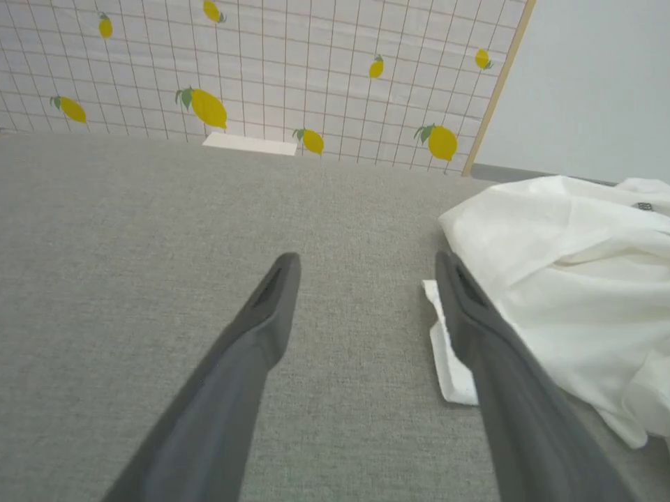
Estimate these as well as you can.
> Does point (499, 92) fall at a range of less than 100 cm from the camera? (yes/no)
Yes
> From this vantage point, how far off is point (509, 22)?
68.5 cm
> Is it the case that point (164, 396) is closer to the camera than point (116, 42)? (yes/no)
Yes
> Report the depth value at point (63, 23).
71.8 cm
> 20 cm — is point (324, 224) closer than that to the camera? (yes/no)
No
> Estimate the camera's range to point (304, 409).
17.4 cm
